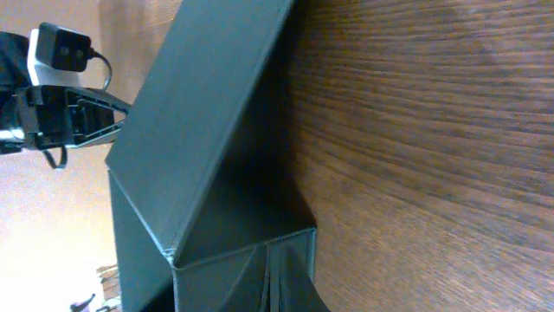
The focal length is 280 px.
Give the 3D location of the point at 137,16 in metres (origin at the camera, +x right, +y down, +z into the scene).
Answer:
(-0.216, -0.217, 0.437)

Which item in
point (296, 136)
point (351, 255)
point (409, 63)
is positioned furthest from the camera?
point (296, 136)

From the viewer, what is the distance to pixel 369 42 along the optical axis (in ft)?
0.409

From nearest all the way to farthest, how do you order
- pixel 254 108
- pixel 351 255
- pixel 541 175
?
pixel 541 175, pixel 351 255, pixel 254 108

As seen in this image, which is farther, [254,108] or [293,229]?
[254,108]

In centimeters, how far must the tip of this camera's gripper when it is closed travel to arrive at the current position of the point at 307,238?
6.8

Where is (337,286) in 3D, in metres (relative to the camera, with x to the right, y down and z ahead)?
(0.035, 0.072, 0.154)

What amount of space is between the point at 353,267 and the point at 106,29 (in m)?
0.784

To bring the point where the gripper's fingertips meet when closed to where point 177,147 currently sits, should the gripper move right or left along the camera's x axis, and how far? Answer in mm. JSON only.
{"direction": "left", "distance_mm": 51}

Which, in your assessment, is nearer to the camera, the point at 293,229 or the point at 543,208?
the point at 543,208

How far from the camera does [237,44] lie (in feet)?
0.455

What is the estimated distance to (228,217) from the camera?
0.154m

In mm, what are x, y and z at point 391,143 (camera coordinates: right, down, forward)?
(51, -5, 121)

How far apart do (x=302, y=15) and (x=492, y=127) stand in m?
0.109

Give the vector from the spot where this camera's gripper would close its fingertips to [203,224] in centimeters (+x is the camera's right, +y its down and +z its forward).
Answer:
(-3.6, 0.1, 5.0)

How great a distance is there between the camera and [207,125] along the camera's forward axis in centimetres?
13.4

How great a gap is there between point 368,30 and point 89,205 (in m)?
0.970

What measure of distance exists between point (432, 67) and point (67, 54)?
1.183 ft

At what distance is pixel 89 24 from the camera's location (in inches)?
28.98

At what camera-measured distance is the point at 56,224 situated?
0.824m

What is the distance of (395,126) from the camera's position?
4.68 inches

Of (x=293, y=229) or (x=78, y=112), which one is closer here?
(x=293, y=229)

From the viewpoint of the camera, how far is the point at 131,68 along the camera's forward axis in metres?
0.505

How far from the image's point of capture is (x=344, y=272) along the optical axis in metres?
0.149

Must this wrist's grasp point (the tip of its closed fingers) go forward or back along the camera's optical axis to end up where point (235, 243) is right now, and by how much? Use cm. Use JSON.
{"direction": "forward", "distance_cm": 4.0}

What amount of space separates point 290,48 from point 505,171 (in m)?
0.121

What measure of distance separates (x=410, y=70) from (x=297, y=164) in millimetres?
82
